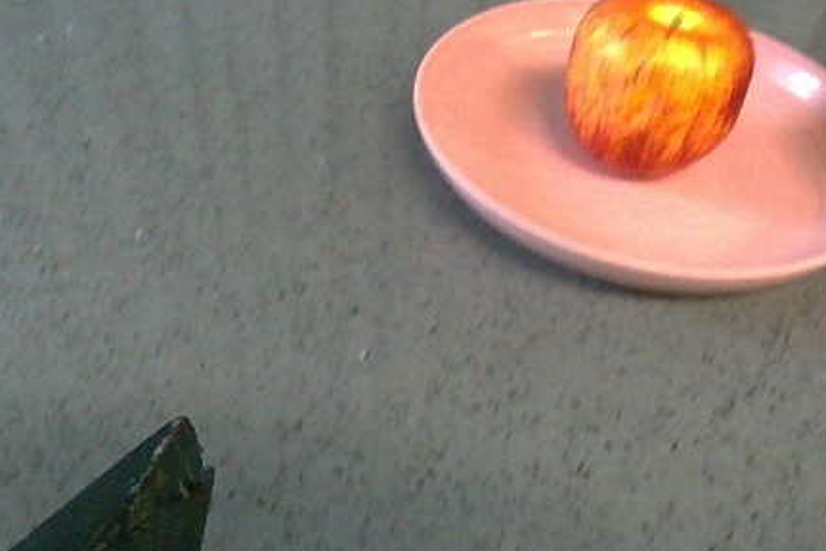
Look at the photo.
How far is the apple at column 662, row 56 displaced sideways from the gripper fingers?
7.0 cm right

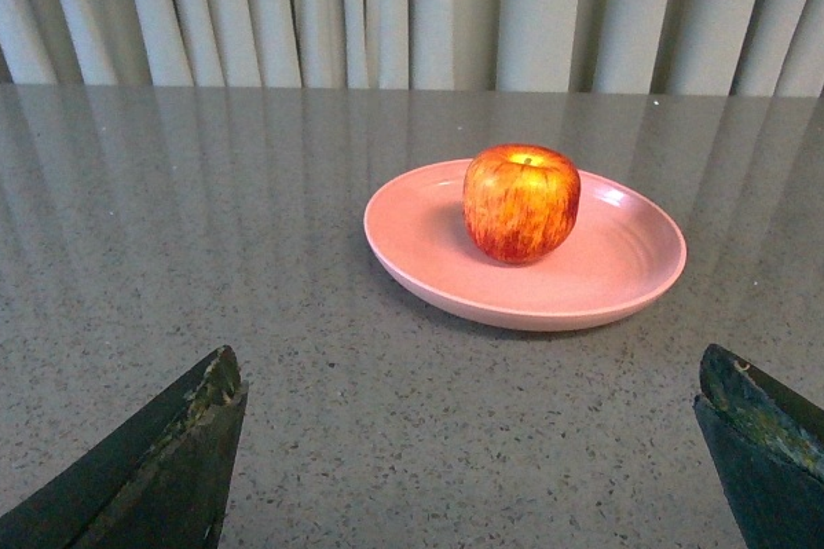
How far is the plate at column 621, row 257 displaced sideways from the gripper fingers?
12.3 cm right

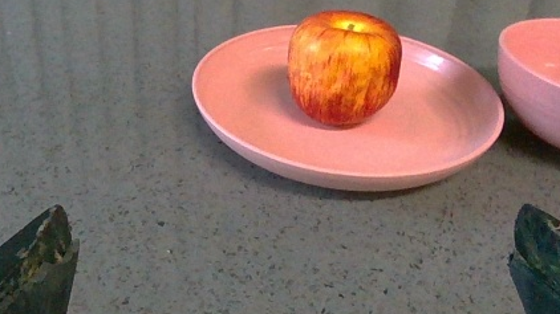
How far is the apple at column 344, row 61 displaced sideways from the gripper fingers?
5.3 cm right

